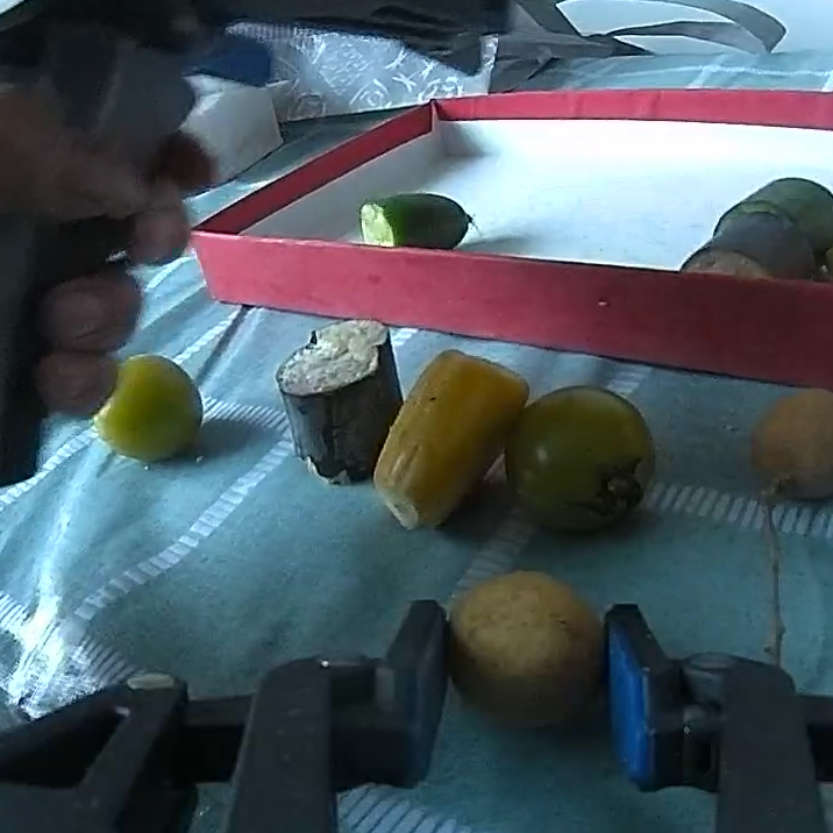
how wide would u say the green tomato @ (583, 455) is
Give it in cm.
Best guess: 3.4 cm.

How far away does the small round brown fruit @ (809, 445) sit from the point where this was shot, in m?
About 0.191 m.

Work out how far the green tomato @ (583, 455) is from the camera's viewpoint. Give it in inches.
It's roughly 7.5 in from the lens.

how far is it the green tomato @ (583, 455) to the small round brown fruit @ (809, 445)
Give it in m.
About 0.052 m, straight-line.

